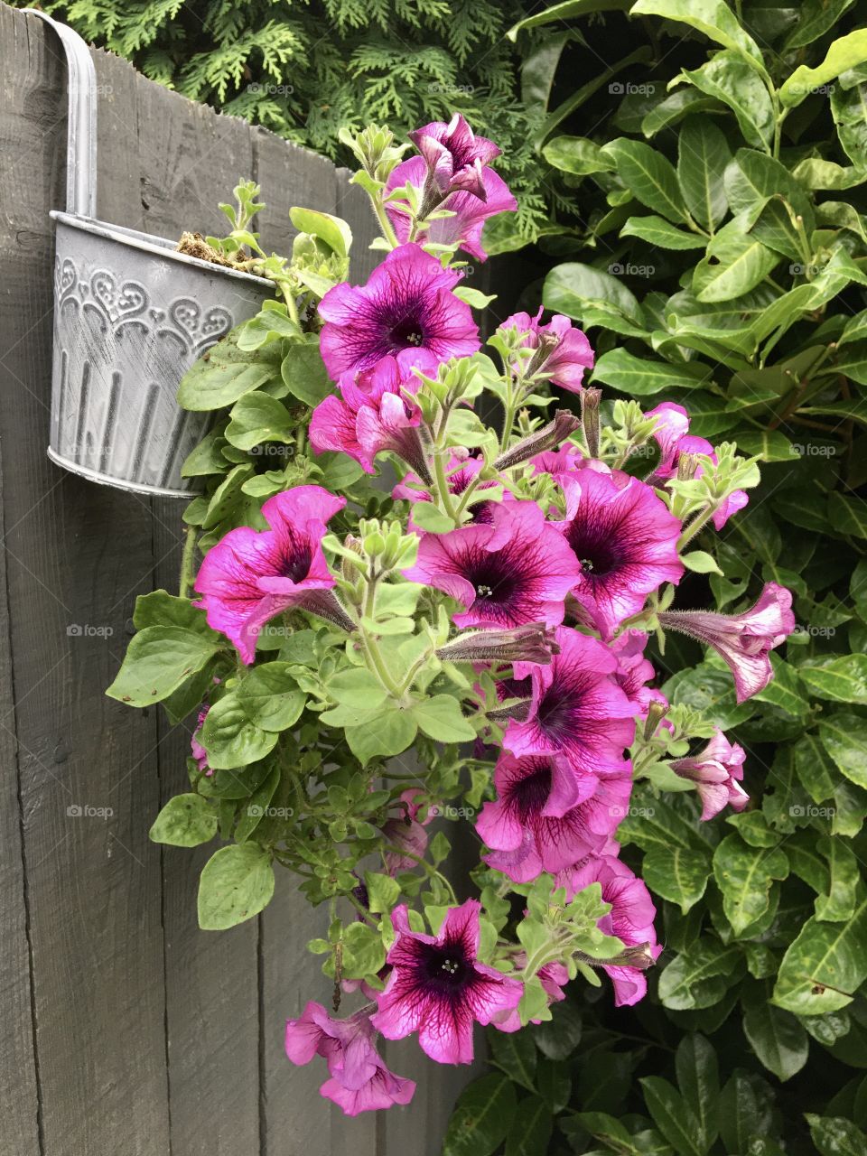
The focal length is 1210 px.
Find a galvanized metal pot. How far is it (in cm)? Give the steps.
Pixel: (126, 325)
Endpoints: (70, 30), (151, 491)
Apparent size = √((151 - 70)² + (491 - 30)²) = 468 px
True size ≈ 25.5 cm
Depth = focal length × true size / apparent size = 1210 × 25.5 / 468 = 65.9 cm
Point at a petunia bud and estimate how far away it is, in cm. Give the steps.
Pixel: (502, 645)
Endpoints: (434, 652), (556, 642)
Apparent size = √((556 - 434)² + (652 - 642)²) = 122 px
True size ≈ 6.0 cm
Depth = focal length × true size / apparent size = 1210 × 6.0 / 122 = 59.5 cm
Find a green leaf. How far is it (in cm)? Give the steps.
Pixel: (647, 375)
Endpoints: (593, 370), (711, 379)
Apparent size = √((711 - 593)² + (379 - 370)²) = 118 px
True size ≈ 10.8 cm
Depth = focal length × true size / apparent size = 1210 × 10.8 / 118 = 110.7 cm
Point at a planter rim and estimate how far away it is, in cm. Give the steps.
Pixel: (152, 247)
Endpoints: (52, 211), (275, 288)
Apparent size = √((275 - 52)² + (288 - 211)²) = 236 px
True size ≈ 12.4 cm
Depth = focal length × true size / apparent size = 1210 × 12.4 / 236 = 63.6 cm
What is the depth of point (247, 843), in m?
0.721
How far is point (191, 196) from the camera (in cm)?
82.3
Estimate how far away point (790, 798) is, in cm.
116.1
